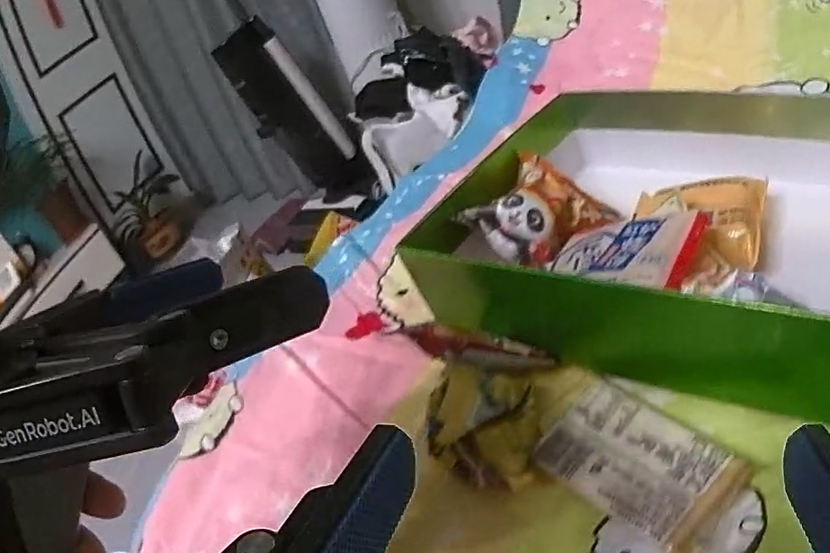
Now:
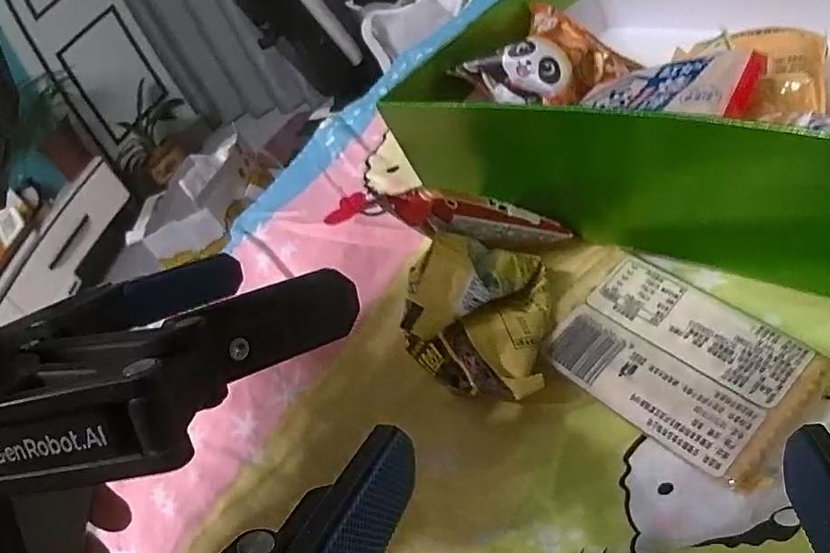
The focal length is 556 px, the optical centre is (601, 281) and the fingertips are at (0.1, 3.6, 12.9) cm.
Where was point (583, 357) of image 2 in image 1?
[562, 459]
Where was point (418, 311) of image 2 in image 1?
[440, 426]
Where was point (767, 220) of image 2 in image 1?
[704, 356]
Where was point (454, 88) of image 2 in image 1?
[457, 232]
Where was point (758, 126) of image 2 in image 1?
[693, 293]
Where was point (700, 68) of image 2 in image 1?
[654, 230]
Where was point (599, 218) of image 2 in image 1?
[574, 349]
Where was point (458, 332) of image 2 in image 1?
[469, 441]
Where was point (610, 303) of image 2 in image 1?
[582, 418]
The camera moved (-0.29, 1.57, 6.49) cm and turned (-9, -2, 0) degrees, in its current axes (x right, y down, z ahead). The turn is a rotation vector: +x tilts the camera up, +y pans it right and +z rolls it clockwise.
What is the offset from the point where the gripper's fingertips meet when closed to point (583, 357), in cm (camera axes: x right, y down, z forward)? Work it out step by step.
Same point in image 1: (562, 459)
Lens distortion: small
Corrected for the turn = (562, 459) rotated by (9, 2, 0) degrees = (583, 366)
Shift in y = 366 - 357 = 9 px, too small to triangulate
Depth ≈ 18.9 cm
Right of the camera = (x - centre x) · depth / focal length = (583 - 601) · 18.9 / 556 = -0.6 cm
Down from the camera = (y - centre y) · depth / focal length = (357 - 281) · 18.9 / 556 = 2.6 cm
Offset = (right, down, depth) - fingertips = (-0.6, 2.6, 18.9) - (0.1, 3.6, 12.9) = (-0.7, -1.0, 6.0) cm
Between the fingers? no
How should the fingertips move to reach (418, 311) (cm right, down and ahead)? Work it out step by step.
Same point in image 1: (440, 426)
Lens distortion: too large to triangulate
Depth ≈ 17.9 cm
Right of the camera ≈ -6.1 cm
Down from the camera ≈ 1.0 cm
Offset = (right, down, depth) - fingertips = (-6.1, 1.0, 17.9) - (0.1, 3.6, 12.9) = (-6.2, -2.6, 5.0) cm
Between the fingers? no
